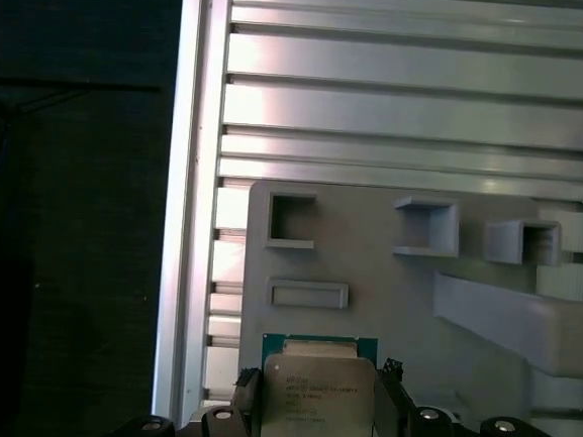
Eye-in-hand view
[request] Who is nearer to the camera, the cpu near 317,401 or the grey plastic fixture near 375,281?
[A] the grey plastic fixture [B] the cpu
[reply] B
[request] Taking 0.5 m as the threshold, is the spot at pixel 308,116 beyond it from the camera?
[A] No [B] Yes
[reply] A
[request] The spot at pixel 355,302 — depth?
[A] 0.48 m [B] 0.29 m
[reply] B
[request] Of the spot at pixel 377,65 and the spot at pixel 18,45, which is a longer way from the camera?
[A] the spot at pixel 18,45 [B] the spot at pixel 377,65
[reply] A
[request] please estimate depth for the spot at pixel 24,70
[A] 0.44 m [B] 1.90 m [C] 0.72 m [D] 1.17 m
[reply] D
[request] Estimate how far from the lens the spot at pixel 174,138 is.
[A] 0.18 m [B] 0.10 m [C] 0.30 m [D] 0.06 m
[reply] C
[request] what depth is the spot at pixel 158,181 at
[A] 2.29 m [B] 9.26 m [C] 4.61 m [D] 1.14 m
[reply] D
